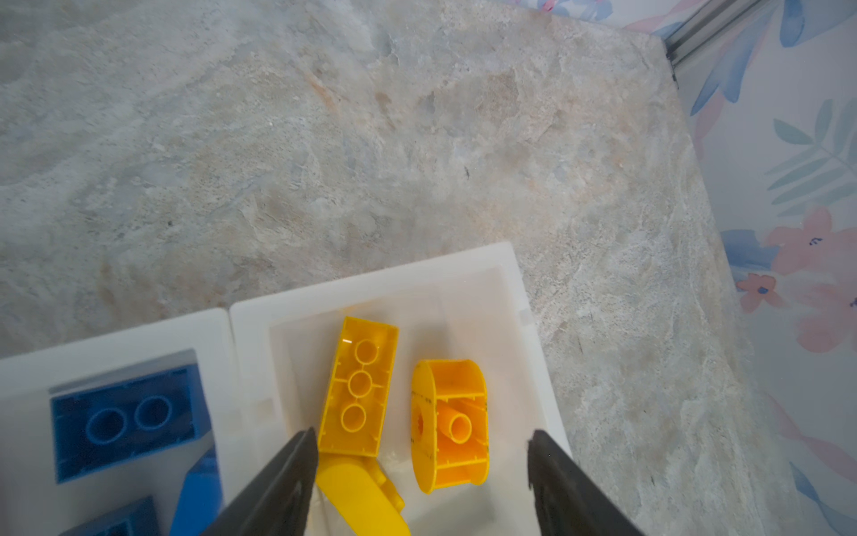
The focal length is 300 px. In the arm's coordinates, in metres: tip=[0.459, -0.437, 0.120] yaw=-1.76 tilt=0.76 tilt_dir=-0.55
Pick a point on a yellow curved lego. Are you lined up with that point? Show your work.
Yellow curved lego: pixel (447, 384)
Spot straight below the gripper: (373, 406)
Gap right in the image ≈ 0.039 m
Gap up in the image ≈ 0.011 m
Image right, in the arm's axes = (cos(yaw), sin(yaw)) = (cos(-1.76), sin(-1.76)) = (-0.188, -0.982)
Image up, in the arm's axes = (-sin(yaw), cos(yaw)) = (0.982, -0.188)
Move = gap right × image right + gap up × image up = 0.039 × (-0.188, -0.982) + 0.011 × (0.982, -0.188) = (0.003, -0.040) m
Goal = tip + move = (0.459, -0.437) + (0.003, -0.040) = (0.462, -0.477) m
Distance to move = √(0.003² + (-0.040)²) = 0.040 m
Lined up (within 0.02 m)? 0.040 ≥ 0.02, so no
